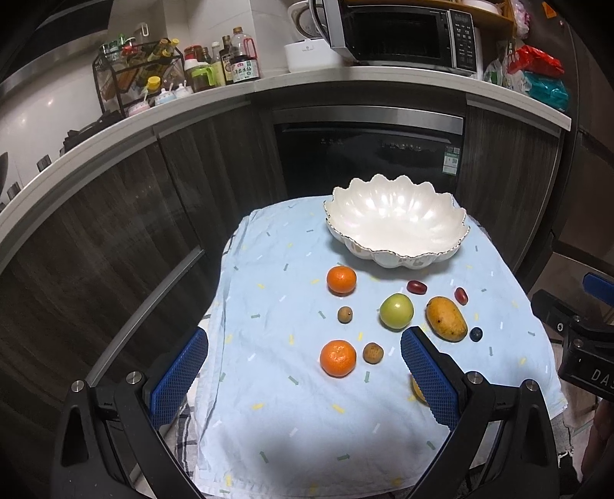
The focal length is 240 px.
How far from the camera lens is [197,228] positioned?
0.59 m

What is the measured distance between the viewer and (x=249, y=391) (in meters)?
0.27

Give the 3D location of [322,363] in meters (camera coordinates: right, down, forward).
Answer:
(0.022, 0.124, 0.268)

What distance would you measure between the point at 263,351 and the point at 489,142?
0.71 metres

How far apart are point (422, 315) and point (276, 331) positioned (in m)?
0.22

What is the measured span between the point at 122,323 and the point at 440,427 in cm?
63.1

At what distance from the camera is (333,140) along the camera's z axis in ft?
2.13

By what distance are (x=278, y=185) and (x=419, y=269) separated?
63.2 centimetres

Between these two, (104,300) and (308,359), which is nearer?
(308,359)

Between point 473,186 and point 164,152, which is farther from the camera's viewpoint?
point 473,186

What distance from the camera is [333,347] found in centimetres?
27.0

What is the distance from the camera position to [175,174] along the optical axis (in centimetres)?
47.8

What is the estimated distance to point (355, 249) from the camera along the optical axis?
36.9 cm

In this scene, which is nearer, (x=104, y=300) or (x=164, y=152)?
(x=104, y=300)

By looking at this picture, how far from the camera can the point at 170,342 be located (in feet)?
1.83

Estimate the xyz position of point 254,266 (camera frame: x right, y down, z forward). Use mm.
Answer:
(-94, 9, 437)

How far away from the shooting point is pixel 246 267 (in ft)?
1.43

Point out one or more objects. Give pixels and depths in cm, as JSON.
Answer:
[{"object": "white bowl", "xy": [397, 221], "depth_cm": 48.3}]
